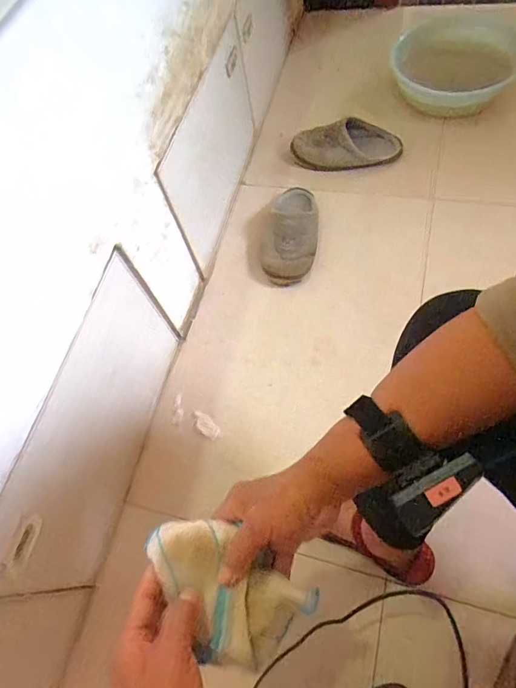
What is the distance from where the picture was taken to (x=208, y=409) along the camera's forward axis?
0.832 meters

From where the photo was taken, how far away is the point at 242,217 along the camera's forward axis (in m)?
1.032

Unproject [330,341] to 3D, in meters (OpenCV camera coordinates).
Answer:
(0.148, -0.006, 0.864)

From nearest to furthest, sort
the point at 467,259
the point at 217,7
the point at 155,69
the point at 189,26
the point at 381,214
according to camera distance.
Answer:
the point at 155,69, the point at 189,26, the point at 217,7, the point at 381,214, the point at 467,259

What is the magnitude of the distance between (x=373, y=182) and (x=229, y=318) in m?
0.473

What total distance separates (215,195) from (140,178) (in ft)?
1.882

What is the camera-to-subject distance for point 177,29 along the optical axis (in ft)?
2.289

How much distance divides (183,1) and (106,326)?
541 mm

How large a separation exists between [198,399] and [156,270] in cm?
26.5

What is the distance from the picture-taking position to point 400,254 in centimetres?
94.2

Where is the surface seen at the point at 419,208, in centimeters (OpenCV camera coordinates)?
(37.3, -31.4, 98.5)

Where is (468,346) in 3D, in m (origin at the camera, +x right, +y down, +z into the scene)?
(0.141, 0.001, 0.286)

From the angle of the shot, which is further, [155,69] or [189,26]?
[189,26]

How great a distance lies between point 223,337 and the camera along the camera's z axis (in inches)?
34.82

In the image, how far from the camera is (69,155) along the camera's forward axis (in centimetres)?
61.1

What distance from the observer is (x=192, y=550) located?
352mm

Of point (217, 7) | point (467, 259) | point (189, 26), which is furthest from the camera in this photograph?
point (467, 259)

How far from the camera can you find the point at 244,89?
99.1cm

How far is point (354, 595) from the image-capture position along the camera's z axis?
0.655 metres

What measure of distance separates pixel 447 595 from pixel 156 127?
84.2 centimetres

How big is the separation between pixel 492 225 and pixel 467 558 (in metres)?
0.725

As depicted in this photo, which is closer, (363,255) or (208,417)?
(208,417)

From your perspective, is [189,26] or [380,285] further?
[380,285]
